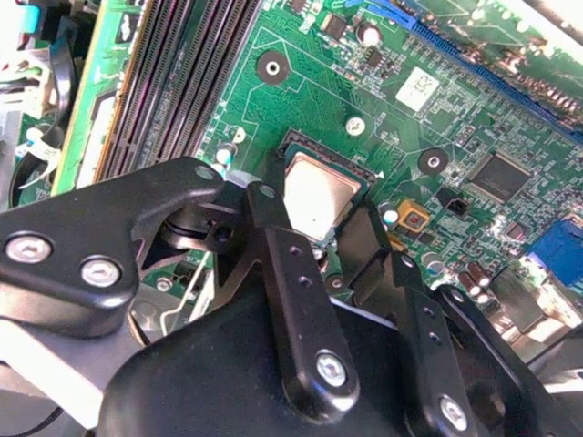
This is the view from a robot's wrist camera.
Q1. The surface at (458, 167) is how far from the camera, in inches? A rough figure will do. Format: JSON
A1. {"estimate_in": 6}

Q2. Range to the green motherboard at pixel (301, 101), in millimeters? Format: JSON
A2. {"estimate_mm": 139}

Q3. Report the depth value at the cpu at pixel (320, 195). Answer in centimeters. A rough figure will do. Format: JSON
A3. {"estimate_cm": 15}

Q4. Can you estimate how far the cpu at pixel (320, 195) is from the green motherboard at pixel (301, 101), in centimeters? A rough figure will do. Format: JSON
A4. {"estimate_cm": 4}

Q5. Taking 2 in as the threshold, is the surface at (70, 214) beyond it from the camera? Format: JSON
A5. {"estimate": true}

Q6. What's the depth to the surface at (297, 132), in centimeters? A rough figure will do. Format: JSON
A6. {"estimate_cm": 14}

